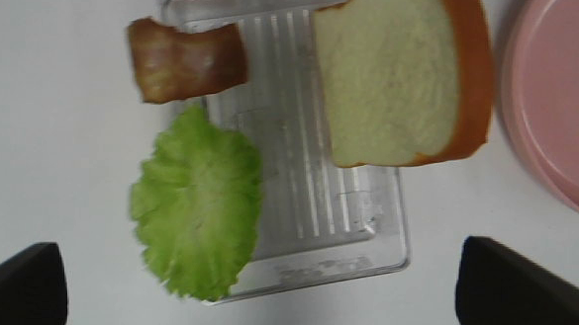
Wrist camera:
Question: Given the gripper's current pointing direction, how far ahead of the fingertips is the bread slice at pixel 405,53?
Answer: 13.6 cm.

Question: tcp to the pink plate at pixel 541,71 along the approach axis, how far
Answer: 23.5 cm.

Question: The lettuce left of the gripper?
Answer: Yes.

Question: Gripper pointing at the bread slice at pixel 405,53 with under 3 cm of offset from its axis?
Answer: No.

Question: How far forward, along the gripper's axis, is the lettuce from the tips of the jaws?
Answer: 16.4 cm.

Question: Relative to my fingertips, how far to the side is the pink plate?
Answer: 19.9 cm to the right.

